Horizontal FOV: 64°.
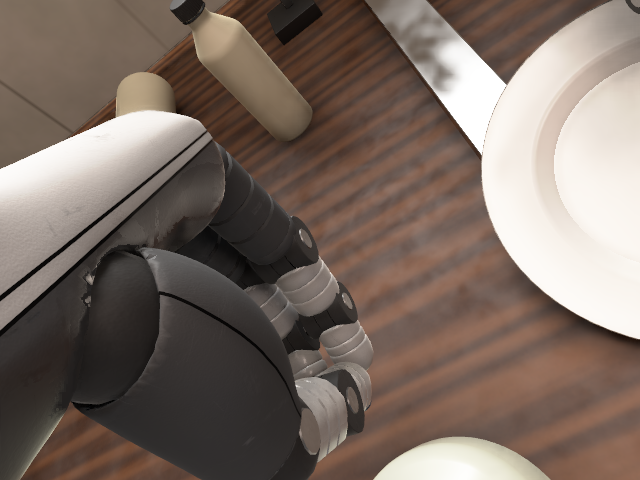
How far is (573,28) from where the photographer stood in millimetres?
419

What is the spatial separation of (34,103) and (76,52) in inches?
5.79

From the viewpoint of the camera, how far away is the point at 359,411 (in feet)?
0.634

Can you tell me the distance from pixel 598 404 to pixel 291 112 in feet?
1.567

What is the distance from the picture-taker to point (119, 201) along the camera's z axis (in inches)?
4.28

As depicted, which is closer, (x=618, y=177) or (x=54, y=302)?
(x=54, y=302)

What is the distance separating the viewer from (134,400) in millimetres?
100

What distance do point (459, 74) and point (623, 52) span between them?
167mm

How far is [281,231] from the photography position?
19.9cm

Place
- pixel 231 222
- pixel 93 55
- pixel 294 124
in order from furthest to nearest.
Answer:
pixel 93 55
pixel 294 124
pixel 231 222

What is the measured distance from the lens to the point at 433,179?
1.737 ft

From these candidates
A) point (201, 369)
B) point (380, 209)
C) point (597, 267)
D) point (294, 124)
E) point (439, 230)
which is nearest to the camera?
point (201, 369)

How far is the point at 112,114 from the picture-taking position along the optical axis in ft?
3.627

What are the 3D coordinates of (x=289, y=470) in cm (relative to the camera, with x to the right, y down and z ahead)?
(-0.8, 6.1, 13.5)

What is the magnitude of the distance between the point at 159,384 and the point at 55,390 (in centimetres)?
2.0

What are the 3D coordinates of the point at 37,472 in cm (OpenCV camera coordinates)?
(-36.3, 29.9, 65.4)

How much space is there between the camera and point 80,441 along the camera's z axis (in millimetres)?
637

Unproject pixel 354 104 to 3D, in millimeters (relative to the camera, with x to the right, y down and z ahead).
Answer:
(45, -176, 662)

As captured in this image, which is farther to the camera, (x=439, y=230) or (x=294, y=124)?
(x=294, y=124)

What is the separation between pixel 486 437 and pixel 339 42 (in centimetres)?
58.2

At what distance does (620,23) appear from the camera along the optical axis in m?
0.405

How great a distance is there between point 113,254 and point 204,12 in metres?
0.537

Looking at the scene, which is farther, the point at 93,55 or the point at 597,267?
the point at 93,55
